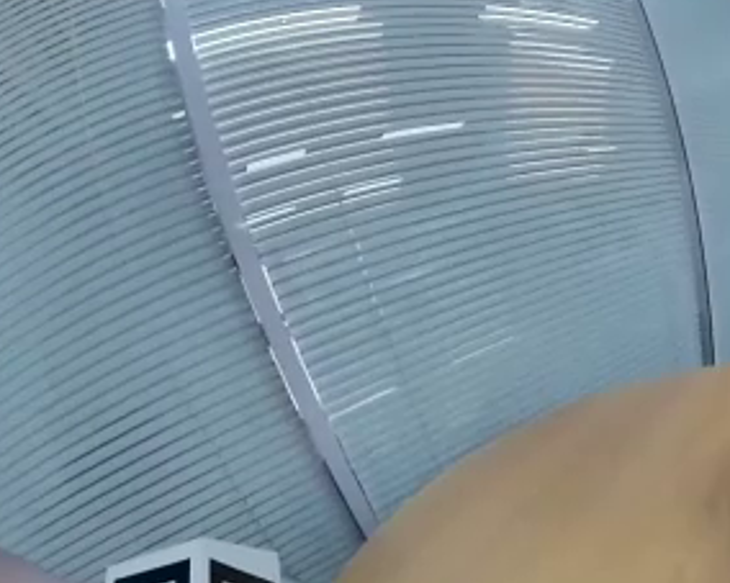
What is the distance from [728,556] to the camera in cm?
18.8

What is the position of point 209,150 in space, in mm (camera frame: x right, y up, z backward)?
(-234, 215, -606)

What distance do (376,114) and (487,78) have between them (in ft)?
0.796

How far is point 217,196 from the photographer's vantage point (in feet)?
1.983

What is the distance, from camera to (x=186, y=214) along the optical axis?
1.980 ft

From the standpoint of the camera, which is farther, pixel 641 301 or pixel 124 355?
pixel 641 301

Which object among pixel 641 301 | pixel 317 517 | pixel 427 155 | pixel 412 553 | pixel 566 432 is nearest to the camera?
pixel 412 553

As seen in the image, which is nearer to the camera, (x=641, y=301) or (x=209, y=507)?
(x=209, y=507)

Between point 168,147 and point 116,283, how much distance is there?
211 mm

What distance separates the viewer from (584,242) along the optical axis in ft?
2.521

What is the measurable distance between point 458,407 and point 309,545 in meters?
0.376

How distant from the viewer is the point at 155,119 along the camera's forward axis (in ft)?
1.966

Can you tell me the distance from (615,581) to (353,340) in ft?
1.651

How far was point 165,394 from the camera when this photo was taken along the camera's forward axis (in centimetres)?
57.8

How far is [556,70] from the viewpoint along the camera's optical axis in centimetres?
77.1

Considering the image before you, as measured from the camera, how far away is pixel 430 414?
66.1 cm

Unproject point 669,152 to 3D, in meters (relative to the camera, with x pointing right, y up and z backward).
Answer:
(0.769, 0.429, -0.860)

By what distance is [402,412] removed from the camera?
650mm

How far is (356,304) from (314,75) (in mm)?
379

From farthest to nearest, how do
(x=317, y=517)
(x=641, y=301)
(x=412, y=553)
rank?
1. (x=641, y=301)
2. (x=317, y=517)
3. (x=412, y=553)

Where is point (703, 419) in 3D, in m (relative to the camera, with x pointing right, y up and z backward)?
(0.481, -0.158, -0.400)

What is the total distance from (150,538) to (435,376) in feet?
1.851
